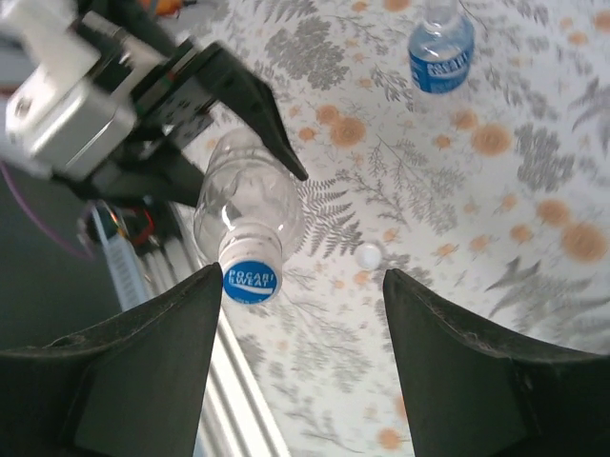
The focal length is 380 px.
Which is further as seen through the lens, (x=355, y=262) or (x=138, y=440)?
(x=355, y=262)

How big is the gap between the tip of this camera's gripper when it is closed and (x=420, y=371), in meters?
0.062

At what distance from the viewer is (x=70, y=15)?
141 millimetres

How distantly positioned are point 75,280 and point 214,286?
0.518 meters

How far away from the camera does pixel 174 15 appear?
69.0 centimetres

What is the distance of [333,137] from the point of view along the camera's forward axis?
49.7 centimetres

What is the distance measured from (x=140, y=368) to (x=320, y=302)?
1.195 ft

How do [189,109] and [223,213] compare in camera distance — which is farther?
[189,109]

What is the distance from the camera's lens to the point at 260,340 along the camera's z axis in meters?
0.439

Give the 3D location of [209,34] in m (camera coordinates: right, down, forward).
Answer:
(-0.166, -0.327, 0.633)

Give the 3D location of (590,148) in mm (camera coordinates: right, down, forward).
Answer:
(306, -85, 400)

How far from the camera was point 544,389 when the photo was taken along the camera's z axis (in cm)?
5.0

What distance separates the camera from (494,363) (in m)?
0.062

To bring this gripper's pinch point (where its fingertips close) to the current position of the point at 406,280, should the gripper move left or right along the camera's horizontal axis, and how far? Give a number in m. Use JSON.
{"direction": "right", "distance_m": 0.035}

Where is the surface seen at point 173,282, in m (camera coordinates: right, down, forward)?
(-0.178, 0.074, 0.501)

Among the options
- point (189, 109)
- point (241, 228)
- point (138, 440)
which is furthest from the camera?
point (189, 109)

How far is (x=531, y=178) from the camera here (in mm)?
408

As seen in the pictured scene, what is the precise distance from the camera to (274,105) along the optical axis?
28.3 cm

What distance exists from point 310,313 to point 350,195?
151 millimetres

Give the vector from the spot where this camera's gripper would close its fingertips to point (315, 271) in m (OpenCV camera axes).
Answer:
(0.013, 0.034, 0.296)

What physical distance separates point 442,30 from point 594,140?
0.705 ft

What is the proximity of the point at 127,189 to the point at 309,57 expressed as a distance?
16.28 inches

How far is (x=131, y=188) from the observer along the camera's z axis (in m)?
0.228

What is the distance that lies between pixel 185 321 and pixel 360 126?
0.431 meters

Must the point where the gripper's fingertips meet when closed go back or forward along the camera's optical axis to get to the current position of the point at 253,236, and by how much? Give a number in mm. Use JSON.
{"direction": "forward", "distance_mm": 29}

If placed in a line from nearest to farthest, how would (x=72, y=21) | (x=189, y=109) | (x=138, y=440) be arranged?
(x=138, y=440) → (x=72, y=21) → (x=189, y=109)

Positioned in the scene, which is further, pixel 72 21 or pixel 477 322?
pixel 72 21
